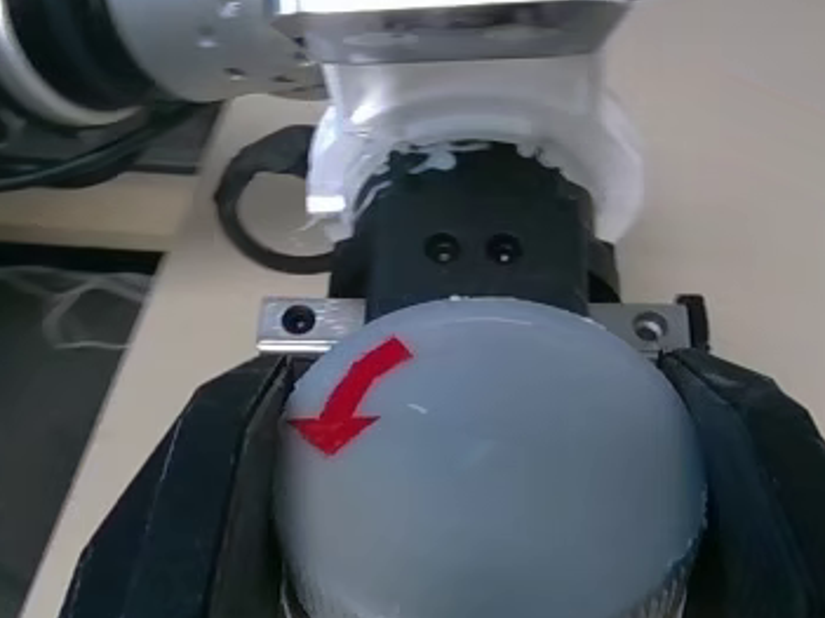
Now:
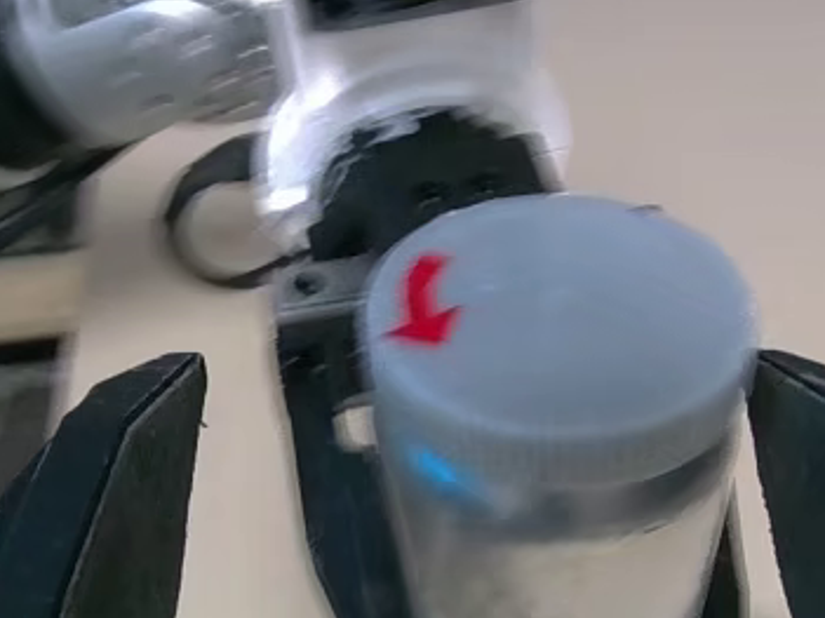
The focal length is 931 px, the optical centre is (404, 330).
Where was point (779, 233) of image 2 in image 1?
out of view
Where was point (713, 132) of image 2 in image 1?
out of view
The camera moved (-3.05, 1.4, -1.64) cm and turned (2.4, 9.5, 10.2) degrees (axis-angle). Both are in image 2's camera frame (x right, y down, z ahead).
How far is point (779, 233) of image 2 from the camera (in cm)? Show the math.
In image 1: out of view, so can't triangulate
Depth: about 50.4 cm
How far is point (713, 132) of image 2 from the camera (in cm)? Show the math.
In image 1: out of view, so can't triangulate
Depth: about 58.5 cm
